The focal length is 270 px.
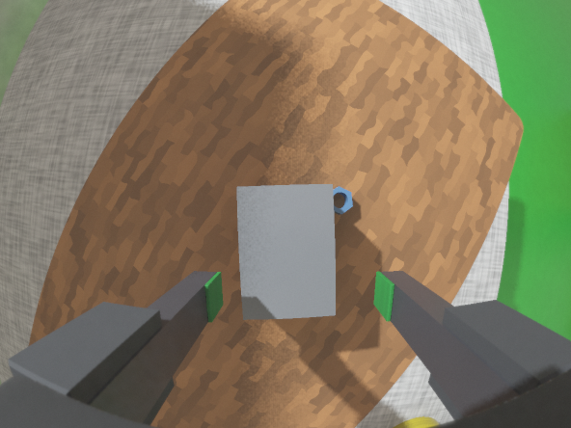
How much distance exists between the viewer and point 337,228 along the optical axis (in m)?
0.218

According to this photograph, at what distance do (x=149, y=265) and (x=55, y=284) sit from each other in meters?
0.128

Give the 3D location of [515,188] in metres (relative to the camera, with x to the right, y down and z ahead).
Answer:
(1.116, -0.131, 0.985)

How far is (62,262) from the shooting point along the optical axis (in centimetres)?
20.8

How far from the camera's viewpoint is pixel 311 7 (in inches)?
8.82

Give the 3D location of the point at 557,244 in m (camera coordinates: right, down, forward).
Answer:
(1.550, 0.162, 0.990)

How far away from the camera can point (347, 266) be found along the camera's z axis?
21.7 cm

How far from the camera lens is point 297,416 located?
0.211 m

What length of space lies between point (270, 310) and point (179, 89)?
202 millimetres

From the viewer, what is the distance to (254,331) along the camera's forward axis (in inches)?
8.38

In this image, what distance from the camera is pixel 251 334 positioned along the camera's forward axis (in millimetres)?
213

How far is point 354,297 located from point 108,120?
0.920 ft

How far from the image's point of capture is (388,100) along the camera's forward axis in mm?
223

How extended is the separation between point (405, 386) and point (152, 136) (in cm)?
33.9

